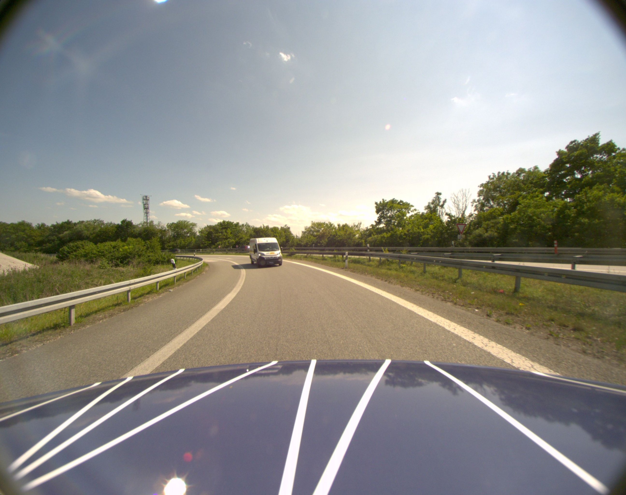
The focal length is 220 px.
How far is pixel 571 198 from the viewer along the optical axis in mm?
17493

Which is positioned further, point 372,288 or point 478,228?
point 478,228

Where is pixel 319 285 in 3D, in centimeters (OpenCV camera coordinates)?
(22, 150, 926)

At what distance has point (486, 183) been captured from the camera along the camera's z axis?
26031 mm

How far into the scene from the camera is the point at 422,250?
74.6ft

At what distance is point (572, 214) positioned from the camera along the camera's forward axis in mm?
14710

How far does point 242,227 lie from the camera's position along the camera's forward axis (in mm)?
76200

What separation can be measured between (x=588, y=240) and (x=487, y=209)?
11717 millimetres

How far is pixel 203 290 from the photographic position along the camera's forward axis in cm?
964

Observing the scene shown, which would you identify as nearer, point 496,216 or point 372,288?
point 372,288

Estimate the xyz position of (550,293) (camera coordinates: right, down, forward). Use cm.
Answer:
(609, 112, 566)

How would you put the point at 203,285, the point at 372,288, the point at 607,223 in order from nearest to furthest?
the point at 372,288
the point at 203,285
the point at 607,223

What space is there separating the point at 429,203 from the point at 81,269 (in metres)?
39.3

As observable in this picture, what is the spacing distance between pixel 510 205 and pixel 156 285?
29.1m

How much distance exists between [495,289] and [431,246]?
1840cm

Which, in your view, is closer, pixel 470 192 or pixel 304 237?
pixel 470 192

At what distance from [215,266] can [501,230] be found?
26614 millimetres

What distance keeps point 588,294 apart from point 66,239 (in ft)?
394

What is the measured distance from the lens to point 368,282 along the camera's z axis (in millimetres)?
9141

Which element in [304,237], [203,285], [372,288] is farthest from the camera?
[304,237]

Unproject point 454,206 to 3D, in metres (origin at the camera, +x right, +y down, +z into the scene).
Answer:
(19.89, -6.11, 31.20)

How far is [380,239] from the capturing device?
32525 millimetres

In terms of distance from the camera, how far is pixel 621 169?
16.2 metres
